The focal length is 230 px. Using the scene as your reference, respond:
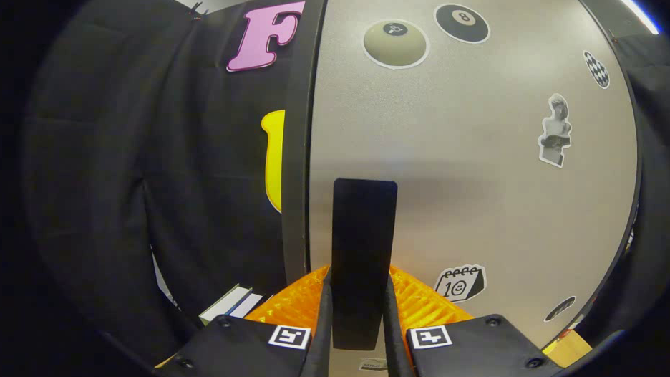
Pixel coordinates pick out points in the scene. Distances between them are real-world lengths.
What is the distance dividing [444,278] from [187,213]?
74.6 cm

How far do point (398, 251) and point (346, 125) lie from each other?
0.325 feet

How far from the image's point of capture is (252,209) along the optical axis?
1.972ft

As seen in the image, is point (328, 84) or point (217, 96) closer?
point (328, 84)

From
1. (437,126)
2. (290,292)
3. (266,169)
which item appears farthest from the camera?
(266,169)

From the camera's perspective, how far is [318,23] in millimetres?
131

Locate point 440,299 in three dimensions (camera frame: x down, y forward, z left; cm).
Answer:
(6.1, 9.0, -4.7)

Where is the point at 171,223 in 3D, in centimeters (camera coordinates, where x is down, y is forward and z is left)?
(15.0, 66.4, 57.2)

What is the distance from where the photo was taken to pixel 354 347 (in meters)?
0.126

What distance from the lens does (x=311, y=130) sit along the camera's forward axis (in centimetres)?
14.4

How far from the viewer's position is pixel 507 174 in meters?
0.125

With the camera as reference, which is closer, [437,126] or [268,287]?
[437,126]

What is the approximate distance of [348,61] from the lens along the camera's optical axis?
0.436 feet

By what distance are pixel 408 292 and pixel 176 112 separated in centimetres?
85.1

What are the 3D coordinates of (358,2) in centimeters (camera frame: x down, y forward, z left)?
(-16.1, 12.3, -1.2)

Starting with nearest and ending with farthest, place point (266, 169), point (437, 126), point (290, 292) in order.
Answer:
point (290, 292) → point (437, 126) → point (266, 169)

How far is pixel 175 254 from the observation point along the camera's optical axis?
2.219 ft

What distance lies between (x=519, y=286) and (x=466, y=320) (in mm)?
123

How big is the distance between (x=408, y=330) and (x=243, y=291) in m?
0.513

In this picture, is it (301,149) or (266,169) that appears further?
(266,169)

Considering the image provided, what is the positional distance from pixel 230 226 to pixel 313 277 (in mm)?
577

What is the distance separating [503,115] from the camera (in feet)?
0.389

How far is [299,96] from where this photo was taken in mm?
141
